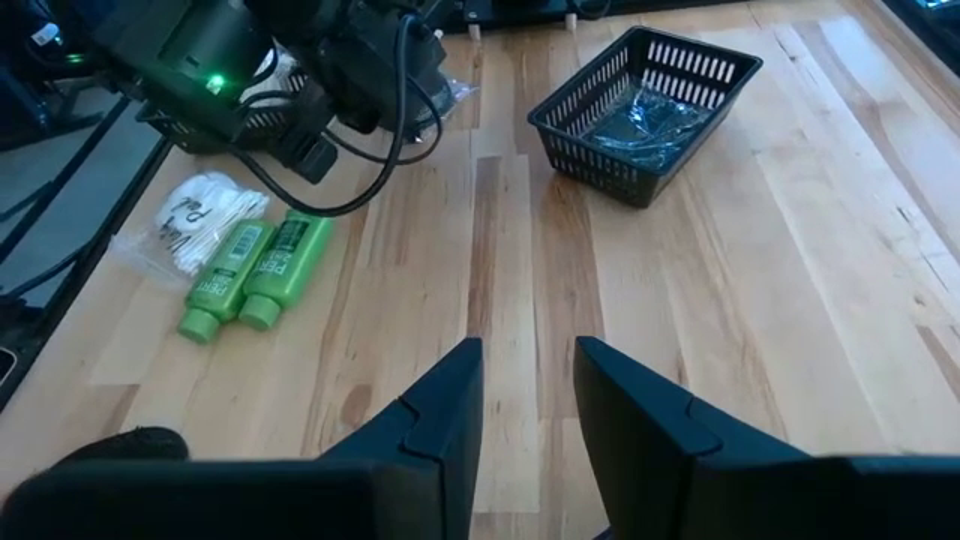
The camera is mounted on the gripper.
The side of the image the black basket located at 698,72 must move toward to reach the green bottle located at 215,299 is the left.
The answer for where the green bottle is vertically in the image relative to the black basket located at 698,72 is down.
